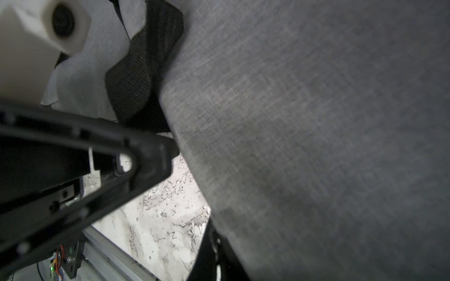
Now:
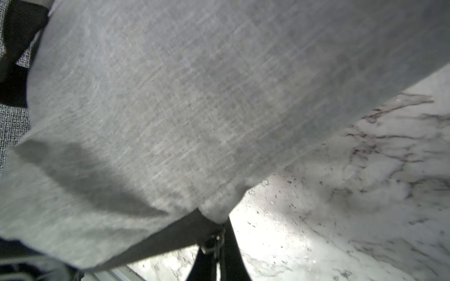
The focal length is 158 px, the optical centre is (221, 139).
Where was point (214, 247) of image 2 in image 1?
on the gripper
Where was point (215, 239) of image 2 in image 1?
on the gripper
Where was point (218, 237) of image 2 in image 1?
on the gripper
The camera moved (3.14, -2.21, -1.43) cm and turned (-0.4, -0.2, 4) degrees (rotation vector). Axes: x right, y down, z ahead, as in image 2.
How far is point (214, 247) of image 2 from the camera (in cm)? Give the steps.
Same point in image 1: it moves with the camera, so can't triangulate
Estimated depth ≈ 6.9 cm
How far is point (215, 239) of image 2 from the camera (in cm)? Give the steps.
Same point in image 1: it moves with the camera, so can't triangulate
Estimated depth ≈ 7.3 cm
